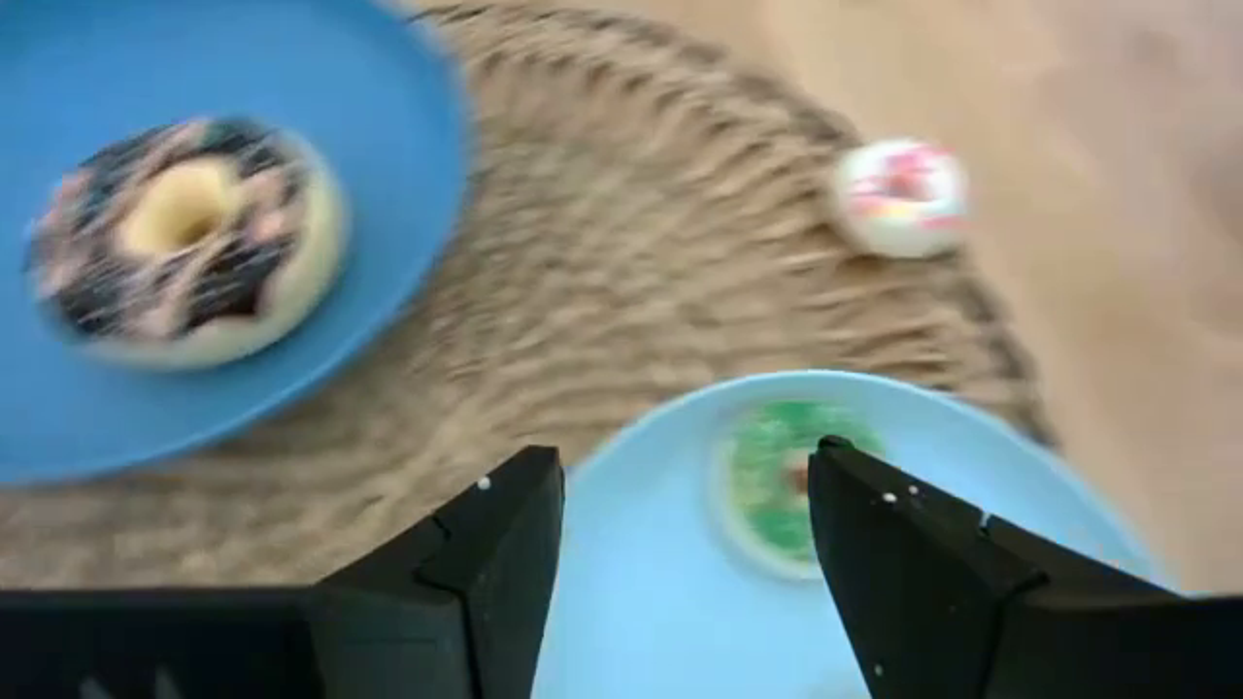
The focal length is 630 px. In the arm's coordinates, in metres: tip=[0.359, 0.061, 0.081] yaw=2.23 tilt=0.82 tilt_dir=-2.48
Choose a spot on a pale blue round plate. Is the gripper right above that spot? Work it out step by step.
Pale blue round plate: pixel (641, 581)
Where the gripper would land: (664, 541)
Error right in the picture ≈ -0.006 m
Error up in the picture ≈ -0.011 m
Picture right, in the arm's axes = (cos(yaw), sin(yaw)) = (cos(2.23), sin(2.23)) = (-0.612, 0.790)
Picture up, in the arm's axes = (-sin(yaw), cos(yaw)) = (-0.790, -0.612)
Move = error right × picture right + error up × picture up = -0.006 × (-0.612, 0.790) + (-0.011) × (-0.790, -0.612) = (0.012, 0.002) m
New position = tip + move = (0.359, 0.061) + (0.012, 0.002) = (0.371, 0.063) m
Distance to move = √(0.012² + 0.002²) = 0.012 m
Lined up (within 0.02 m)? 0.012 < 0.02, so yes
